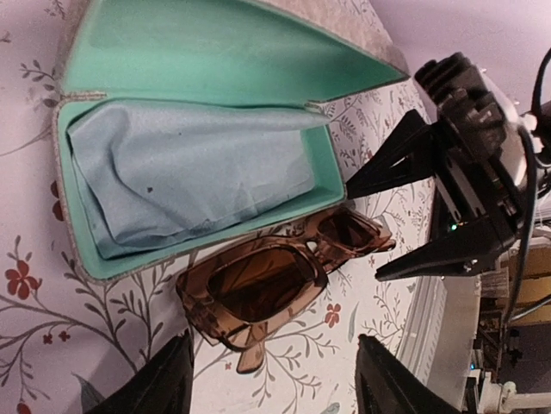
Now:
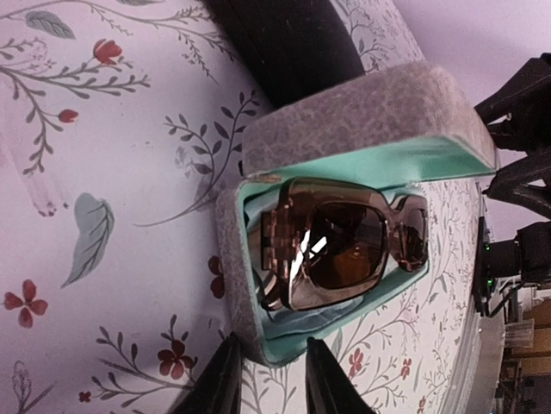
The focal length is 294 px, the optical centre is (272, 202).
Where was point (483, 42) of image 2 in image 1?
out of view
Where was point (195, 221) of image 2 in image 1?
[40, 149]
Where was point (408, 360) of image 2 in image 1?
[335, 306]
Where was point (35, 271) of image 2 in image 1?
out of view
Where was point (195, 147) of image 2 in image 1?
[45, 85]
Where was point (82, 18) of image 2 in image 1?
out of view
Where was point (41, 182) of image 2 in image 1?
out of view
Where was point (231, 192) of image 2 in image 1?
[57, 115]
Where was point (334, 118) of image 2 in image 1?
moved
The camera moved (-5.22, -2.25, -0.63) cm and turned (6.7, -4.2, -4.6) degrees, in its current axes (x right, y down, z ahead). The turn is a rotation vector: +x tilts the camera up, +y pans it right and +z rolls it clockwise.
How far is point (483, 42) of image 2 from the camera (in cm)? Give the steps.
Match in image 1: out of view, so can't triangulate
Estimated depth ≈ 38.7 cm
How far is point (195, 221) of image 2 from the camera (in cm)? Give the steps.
Match in image 1: (40, 149)
Lens distortion: too large to triangulate
Estimated depth ≈ 9.9 cm
